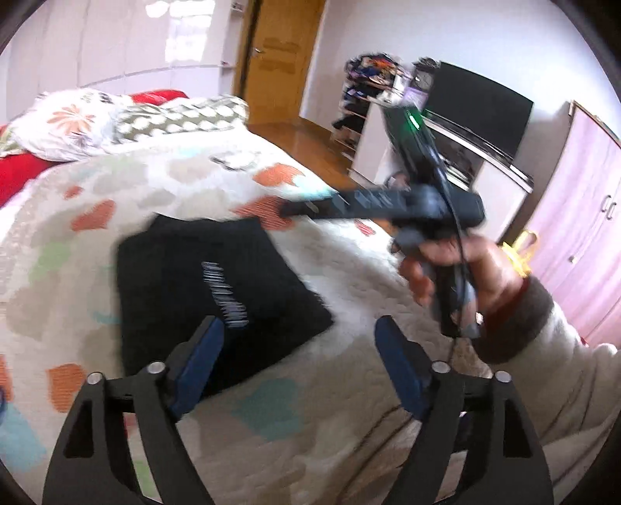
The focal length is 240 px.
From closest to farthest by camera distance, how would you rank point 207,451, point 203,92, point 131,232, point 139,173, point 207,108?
point 207,451
point 131,232
point 139,173
point 207,108
point 203,92

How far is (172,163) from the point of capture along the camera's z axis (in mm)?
444

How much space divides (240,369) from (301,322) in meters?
0.073

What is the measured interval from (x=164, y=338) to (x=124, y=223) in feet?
0.744

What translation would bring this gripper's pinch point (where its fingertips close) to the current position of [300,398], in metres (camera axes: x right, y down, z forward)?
(0.002, 0.088, 0.047)

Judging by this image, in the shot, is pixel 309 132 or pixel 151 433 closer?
pixel 151 433

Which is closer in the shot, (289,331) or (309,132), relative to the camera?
(289,331)

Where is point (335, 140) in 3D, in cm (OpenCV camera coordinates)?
(38.4, -116.7, 223.5)

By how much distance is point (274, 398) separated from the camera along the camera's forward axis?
0.571ft

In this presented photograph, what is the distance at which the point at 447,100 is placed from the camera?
116.3 centimetres

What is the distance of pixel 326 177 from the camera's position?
1779 mm

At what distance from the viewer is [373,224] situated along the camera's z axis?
424 mm

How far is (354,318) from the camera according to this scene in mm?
251

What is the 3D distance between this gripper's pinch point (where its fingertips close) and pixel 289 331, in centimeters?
8.8

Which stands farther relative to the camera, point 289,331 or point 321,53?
point 321,53

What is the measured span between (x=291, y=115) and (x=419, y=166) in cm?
322.5

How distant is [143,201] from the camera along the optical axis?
0.339 m

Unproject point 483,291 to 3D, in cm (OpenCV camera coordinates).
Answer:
(16.1, 3.3, 16.1)

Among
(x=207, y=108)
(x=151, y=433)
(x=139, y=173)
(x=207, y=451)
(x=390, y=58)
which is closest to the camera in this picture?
(x=151, y=433)

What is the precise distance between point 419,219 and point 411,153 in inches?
2.09

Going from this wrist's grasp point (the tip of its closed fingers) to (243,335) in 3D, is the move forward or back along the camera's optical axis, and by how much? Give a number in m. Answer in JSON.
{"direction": "forward", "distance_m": 0.069}

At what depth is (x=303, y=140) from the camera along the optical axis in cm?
239.5

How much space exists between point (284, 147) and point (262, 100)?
919mm

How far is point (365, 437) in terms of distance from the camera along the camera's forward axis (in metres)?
0.154

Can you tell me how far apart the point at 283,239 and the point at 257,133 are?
240.8cm

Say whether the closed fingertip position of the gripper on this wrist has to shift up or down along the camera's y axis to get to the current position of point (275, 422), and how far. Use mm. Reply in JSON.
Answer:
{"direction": "down", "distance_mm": 101}

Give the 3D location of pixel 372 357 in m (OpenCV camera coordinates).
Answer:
(0.075, 0.103, 0.217)
